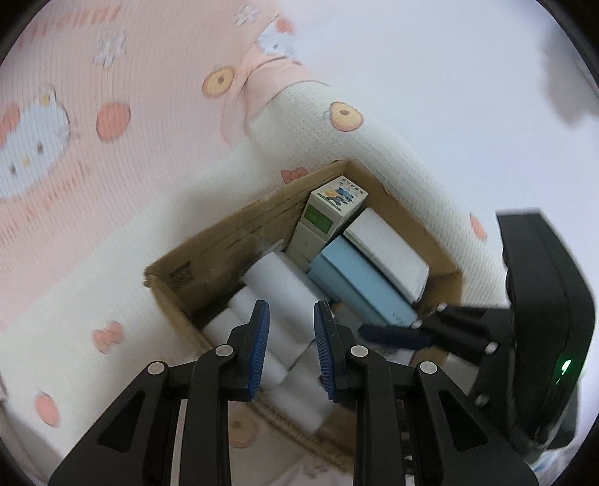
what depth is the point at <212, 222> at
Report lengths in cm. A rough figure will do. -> The camera is 39 centimetres from the point at <212, 222>.
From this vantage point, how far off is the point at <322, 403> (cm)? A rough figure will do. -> Its depth is about 25 centimetres.
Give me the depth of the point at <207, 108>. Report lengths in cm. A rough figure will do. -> The point at <207, 108> sits about 37 centimetres away.
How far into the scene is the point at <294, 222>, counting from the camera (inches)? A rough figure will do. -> The depth is 12 inches.
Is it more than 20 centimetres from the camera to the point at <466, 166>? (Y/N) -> Y
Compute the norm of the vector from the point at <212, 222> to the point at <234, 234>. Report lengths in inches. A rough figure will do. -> Somewhere around 8 inches.
